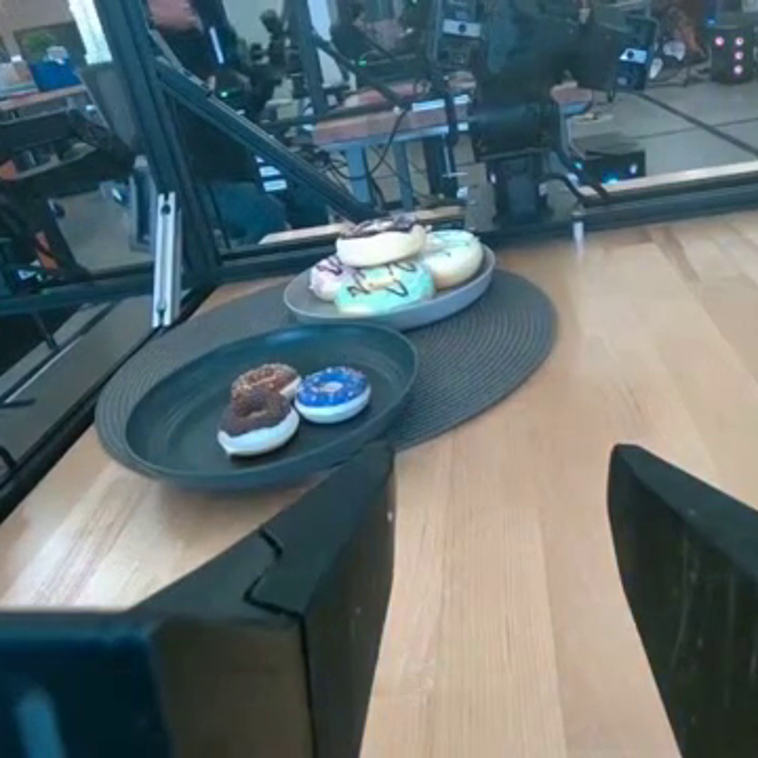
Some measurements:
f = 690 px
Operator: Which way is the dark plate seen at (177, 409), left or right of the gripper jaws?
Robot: Left.
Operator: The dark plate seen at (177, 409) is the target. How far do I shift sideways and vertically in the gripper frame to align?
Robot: 186 millimetres left / 129 millimetres down.
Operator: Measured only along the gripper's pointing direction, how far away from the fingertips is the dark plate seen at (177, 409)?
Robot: 334 millimetres forward.
